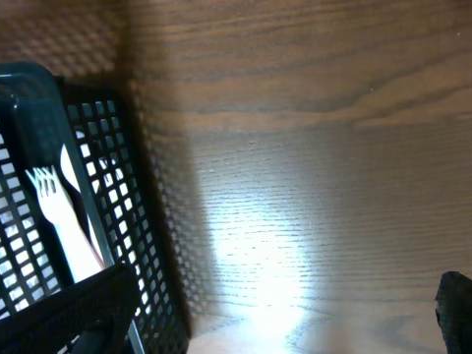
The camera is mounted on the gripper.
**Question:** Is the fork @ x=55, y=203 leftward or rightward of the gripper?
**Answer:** left

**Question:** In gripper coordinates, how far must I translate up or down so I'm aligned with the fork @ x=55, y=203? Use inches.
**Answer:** down by 2.5 in

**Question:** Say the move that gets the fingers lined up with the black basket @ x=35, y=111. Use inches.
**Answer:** left by 8.2 in and up by 0.4 in

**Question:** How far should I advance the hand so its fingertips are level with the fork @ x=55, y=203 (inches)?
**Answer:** 6.5 in

